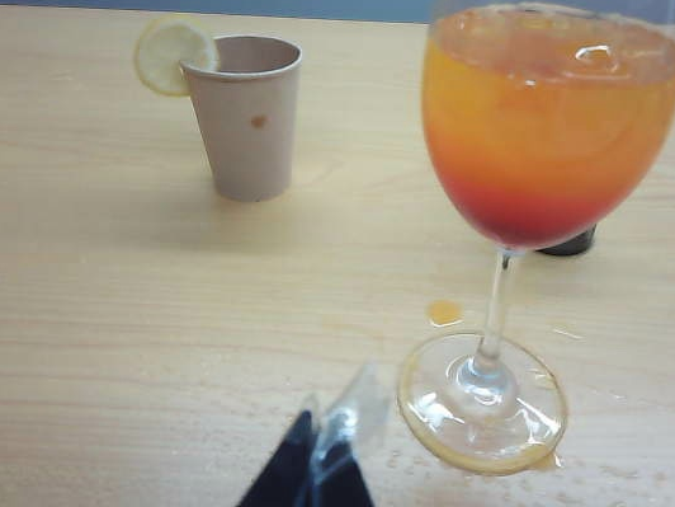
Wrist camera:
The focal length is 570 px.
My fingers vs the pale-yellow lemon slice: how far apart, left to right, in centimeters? 11.0 centimeters to the left
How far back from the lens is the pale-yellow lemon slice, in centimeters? about 33.8 centimeters
